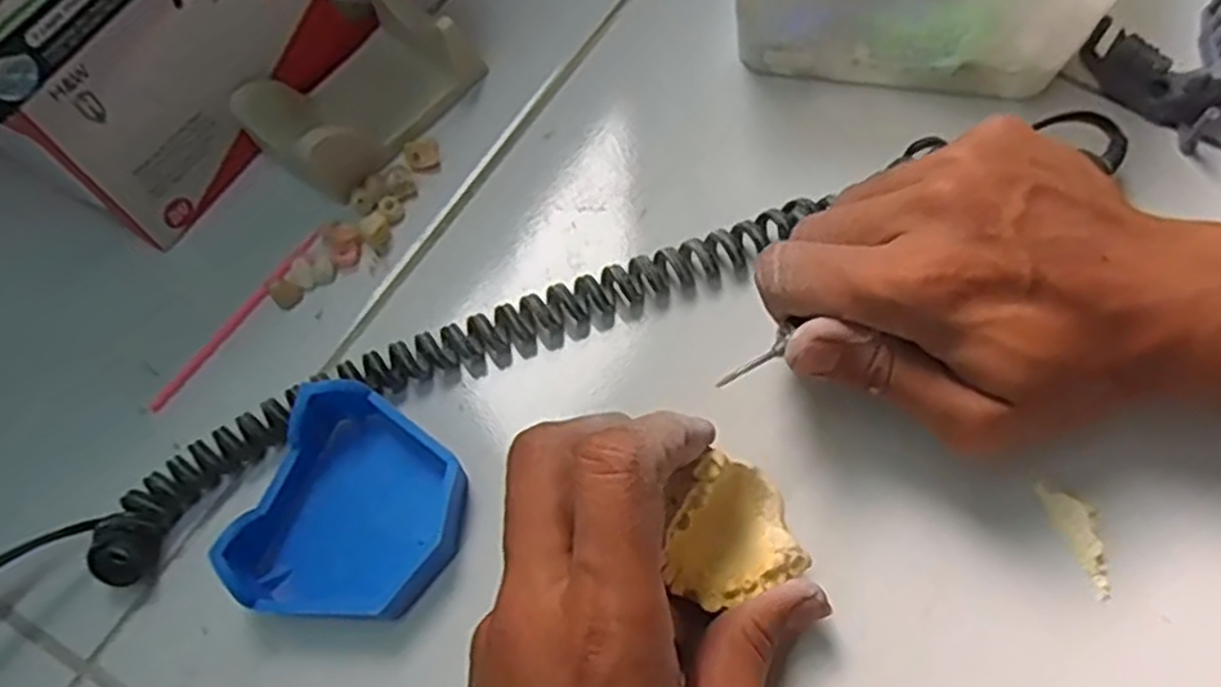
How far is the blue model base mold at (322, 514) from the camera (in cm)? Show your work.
Edges: (377, 393), (254, 611)
Physical size ≈ 8.6 cm
Size in the image = √((377 − 254)² + (611 − 393)²) = 250 px
Focal length ≈ 850 px
Depth = focal length × physical size ÷ size in the image = 850 × 8.6 ÷ 250 = 29.2 cm
